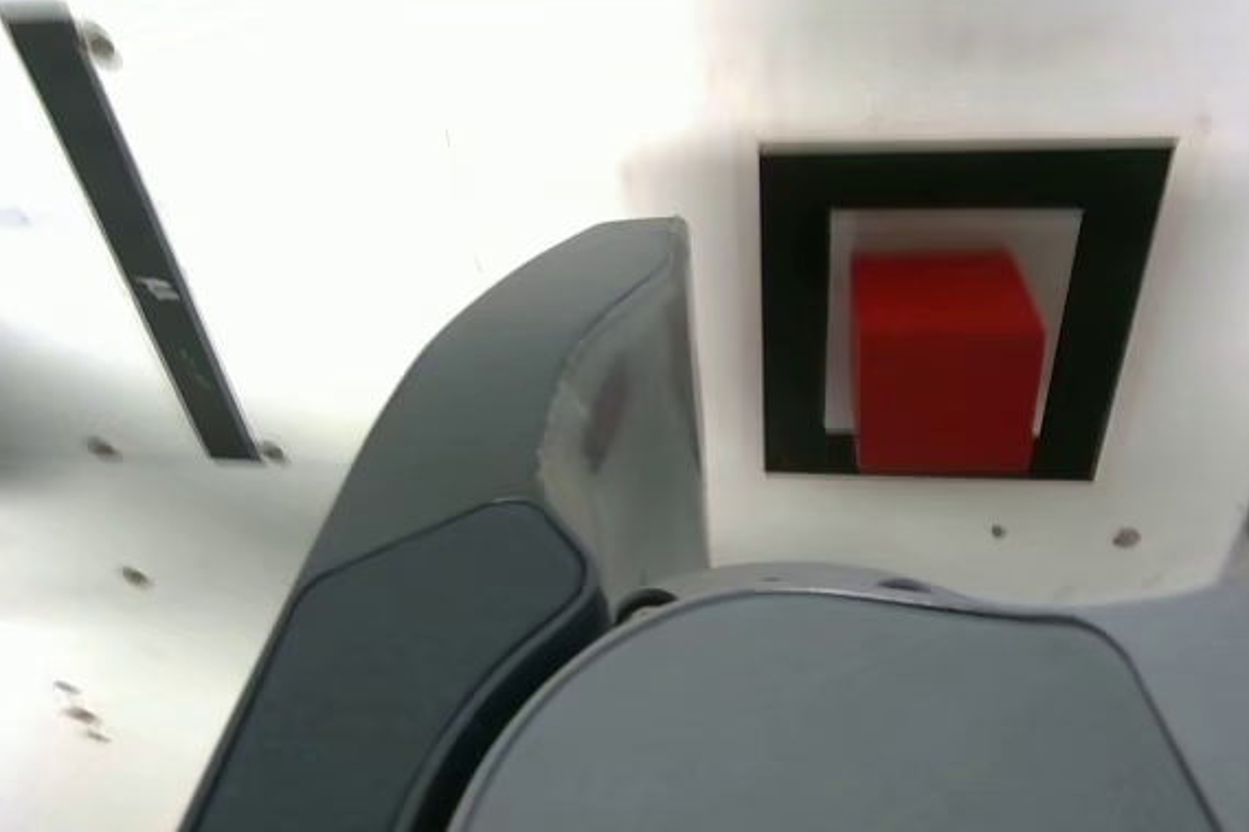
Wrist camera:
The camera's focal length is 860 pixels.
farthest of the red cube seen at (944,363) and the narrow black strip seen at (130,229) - The narrow black strip
